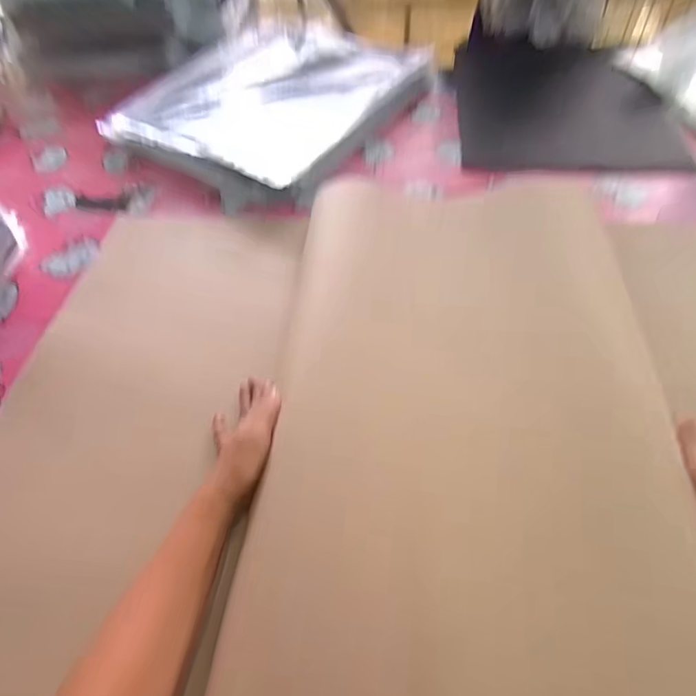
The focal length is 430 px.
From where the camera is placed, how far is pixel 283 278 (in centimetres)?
66.1

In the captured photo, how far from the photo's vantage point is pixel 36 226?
71.2 centimetres

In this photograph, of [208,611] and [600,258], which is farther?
[600,258]

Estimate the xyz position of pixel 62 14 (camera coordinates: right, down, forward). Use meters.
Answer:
(-0.674, -0.787, 1.020)

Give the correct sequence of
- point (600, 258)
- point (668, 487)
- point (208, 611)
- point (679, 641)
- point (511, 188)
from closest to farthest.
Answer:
point (679, 641), point (668, 487), point (208, 611), point (600, 258), point (511, 188)

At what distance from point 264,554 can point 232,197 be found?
1.867ft

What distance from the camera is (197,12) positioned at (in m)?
1.02

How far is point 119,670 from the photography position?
0.940 ft

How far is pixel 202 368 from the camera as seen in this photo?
0.60 metres

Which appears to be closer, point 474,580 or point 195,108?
point 474,580

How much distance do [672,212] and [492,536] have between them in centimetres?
60.5

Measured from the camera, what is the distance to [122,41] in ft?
3.74

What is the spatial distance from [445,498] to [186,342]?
0.39 m

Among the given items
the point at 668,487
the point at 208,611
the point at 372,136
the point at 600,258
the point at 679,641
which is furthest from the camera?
the point at 372,136

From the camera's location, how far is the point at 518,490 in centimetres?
40.2

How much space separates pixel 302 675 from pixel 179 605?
0.12m

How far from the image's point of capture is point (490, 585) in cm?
38.2

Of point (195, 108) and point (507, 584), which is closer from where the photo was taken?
point (507, 584)

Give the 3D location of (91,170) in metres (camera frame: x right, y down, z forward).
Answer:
(-0.488, -0.338, 0.824)

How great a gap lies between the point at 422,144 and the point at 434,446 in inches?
24.30

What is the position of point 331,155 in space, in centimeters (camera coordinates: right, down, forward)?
(-2.8, -31.8, 71.3)

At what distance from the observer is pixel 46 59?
3.454 ft

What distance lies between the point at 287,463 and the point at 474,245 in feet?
1.26
